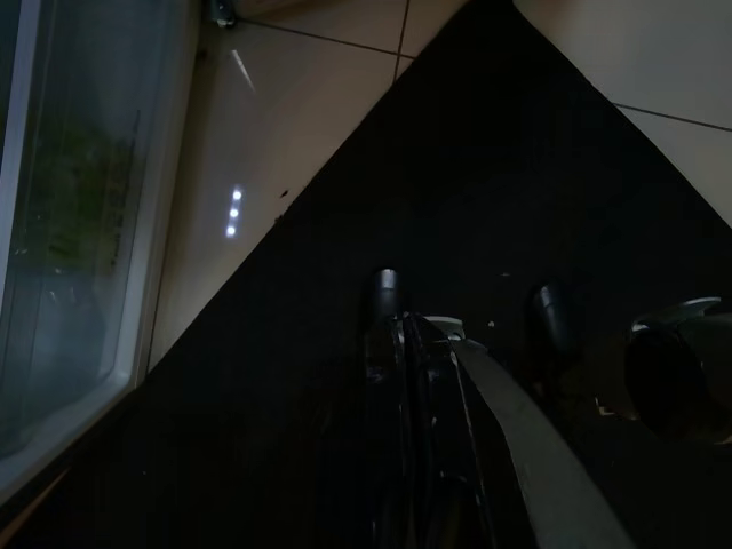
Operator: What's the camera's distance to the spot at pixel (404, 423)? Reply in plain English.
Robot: Around 0.074 metres.
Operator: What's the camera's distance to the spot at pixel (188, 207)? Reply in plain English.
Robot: Its depth is about 0.631 metres.
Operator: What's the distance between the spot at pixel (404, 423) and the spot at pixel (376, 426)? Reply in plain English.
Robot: They're about 0.005 metres apart.
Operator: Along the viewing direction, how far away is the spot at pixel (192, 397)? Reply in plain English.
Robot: The spot at pixel (192, 397) sits about 0.627 metres away.
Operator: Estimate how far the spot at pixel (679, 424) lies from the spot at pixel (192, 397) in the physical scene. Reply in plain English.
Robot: Estimated: 0.558 metres.
